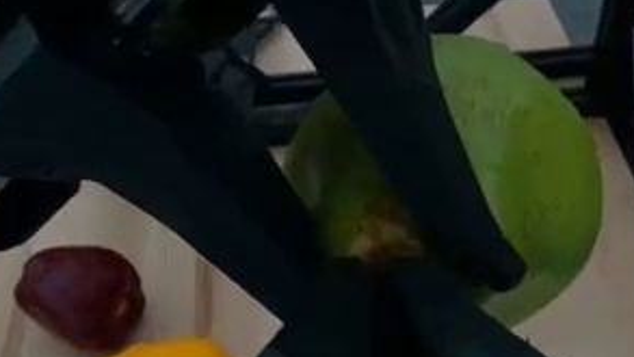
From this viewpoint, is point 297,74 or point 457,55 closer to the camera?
point 457,55

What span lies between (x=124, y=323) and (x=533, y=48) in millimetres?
451

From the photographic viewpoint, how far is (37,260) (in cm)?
46.1

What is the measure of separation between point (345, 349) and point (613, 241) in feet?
1.59

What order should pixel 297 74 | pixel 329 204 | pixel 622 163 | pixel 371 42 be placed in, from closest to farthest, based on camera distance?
pixel 371 42
pixel 329 204
pixel 622 163
pixel 297 74

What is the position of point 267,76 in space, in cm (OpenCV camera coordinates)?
(-4.5, -9.2, 63.7)

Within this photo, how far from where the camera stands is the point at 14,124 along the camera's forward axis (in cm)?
11.9

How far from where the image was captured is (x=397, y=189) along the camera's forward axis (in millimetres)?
111

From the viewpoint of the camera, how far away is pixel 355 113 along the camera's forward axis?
11.0 cm

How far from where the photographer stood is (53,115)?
0.12 metres

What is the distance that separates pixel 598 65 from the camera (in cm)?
57.7

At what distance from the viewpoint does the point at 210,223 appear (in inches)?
4.74

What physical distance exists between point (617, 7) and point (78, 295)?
439mm

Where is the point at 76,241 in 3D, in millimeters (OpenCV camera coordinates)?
(-190, 50, 555)

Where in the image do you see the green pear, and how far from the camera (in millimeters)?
(492, 152), 125 millimeters

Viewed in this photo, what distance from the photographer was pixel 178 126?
0.407ft
